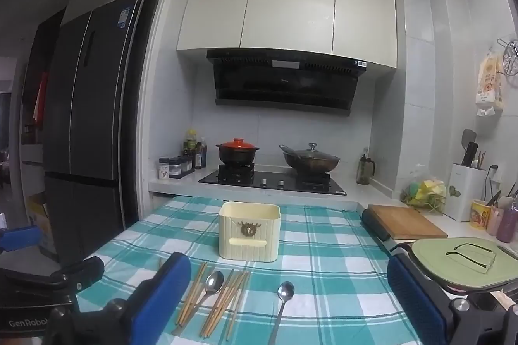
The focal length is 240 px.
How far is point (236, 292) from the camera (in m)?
0.47
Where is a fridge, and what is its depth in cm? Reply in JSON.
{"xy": [95, 80], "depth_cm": 88.1}
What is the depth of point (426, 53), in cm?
99.8
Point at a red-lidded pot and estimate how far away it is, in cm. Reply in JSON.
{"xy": [237, 151], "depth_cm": 126.5}
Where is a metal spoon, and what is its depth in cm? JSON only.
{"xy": [286, 290], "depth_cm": 47.5}
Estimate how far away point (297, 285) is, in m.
0.52
